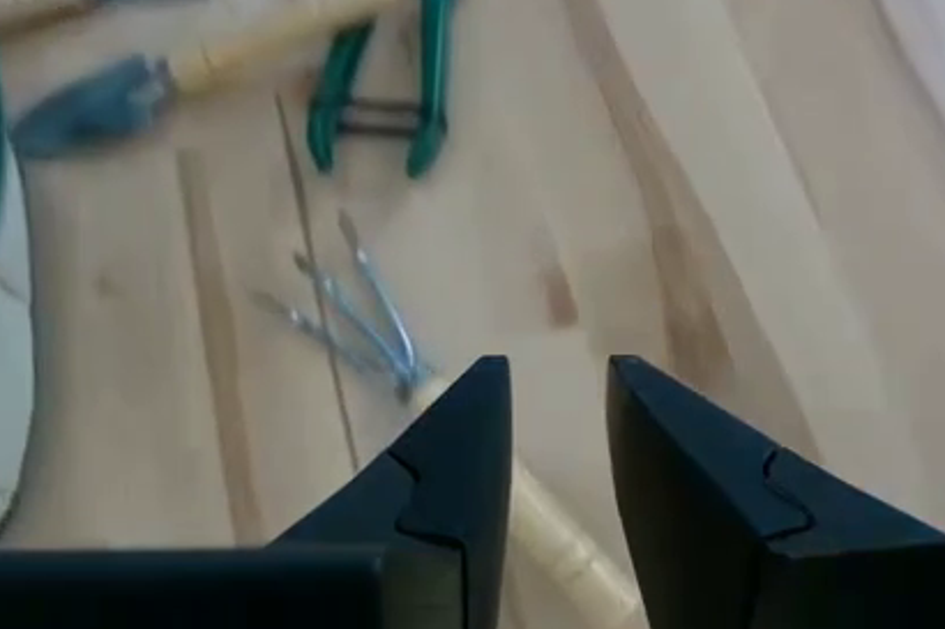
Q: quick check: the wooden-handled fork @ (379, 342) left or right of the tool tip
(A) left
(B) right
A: A
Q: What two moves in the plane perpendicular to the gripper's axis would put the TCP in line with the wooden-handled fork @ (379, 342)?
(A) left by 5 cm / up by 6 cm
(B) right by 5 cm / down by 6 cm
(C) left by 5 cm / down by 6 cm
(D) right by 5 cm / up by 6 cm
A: C
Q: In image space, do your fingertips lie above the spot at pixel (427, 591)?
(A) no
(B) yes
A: B
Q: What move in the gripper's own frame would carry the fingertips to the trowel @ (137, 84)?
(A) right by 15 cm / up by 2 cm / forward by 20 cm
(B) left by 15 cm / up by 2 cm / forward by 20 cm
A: B
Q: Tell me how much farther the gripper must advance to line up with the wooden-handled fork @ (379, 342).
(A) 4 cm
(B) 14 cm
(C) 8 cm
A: B
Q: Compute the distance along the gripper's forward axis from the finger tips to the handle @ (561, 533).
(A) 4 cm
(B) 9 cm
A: B
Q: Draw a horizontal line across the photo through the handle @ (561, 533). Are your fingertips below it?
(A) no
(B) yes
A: A
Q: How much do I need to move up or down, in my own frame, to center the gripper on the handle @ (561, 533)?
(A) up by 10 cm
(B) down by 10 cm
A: B
